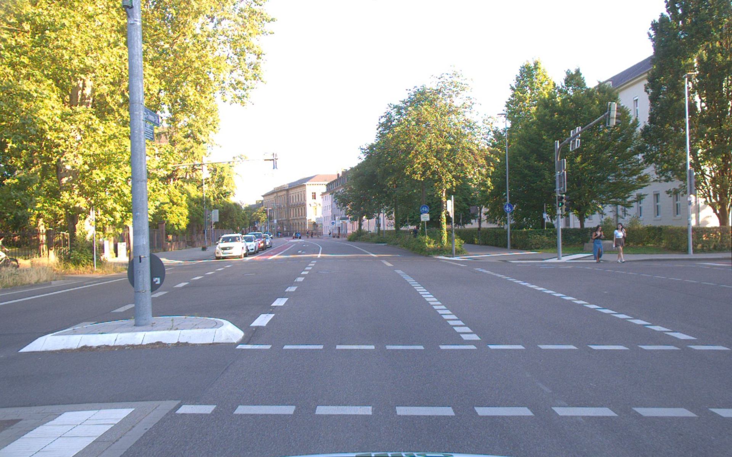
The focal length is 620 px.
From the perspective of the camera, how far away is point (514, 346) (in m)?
8.17

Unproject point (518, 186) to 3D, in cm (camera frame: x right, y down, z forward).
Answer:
(989, -245, 4161)

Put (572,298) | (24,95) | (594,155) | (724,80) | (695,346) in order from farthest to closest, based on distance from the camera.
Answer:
1. (594,155)
2. (724,80)
3. (24,95)
4. (572,298)
5. (695,346)

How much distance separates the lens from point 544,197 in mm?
40791

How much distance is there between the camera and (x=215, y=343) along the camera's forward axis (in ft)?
28.1

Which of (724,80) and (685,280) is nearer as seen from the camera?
(685,280)

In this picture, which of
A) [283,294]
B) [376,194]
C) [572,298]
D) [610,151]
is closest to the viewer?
[572,298]

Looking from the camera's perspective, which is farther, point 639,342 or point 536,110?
point 536,110

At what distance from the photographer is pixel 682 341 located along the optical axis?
8648 mm

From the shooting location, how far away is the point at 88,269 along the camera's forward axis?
2926 cm

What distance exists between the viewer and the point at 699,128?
33.1m

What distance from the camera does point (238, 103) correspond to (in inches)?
1344

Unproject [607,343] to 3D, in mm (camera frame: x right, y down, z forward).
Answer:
(3250, 1561, 8486)

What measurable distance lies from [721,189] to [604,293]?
25336 mm

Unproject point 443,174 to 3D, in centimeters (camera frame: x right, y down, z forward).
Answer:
(432, -290, 3725)

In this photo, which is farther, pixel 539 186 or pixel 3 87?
pixel 539 186

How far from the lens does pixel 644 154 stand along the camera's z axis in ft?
124

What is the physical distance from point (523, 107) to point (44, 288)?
37380mm

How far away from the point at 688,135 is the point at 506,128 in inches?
438

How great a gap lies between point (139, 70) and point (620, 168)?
3824cm

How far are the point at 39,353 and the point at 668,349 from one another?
846cm

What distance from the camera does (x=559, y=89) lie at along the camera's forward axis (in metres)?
40.9

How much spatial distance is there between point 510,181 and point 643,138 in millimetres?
10904
